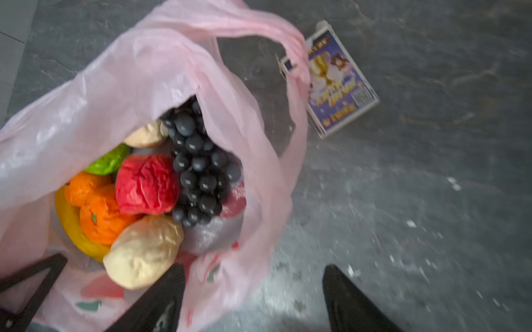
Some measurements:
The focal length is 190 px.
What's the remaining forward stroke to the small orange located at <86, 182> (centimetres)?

13.6 centimetres

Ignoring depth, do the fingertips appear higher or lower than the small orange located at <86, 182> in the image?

lower

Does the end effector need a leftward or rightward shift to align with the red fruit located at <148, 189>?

left

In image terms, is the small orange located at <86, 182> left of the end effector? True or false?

true

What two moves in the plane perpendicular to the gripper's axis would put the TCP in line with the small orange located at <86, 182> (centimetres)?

left by 20.3 centimetres, down by 3.2 centimetres

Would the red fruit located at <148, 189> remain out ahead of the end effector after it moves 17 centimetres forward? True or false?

false

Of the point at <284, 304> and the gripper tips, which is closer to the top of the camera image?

the gripper tips

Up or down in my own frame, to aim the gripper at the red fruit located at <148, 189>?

down

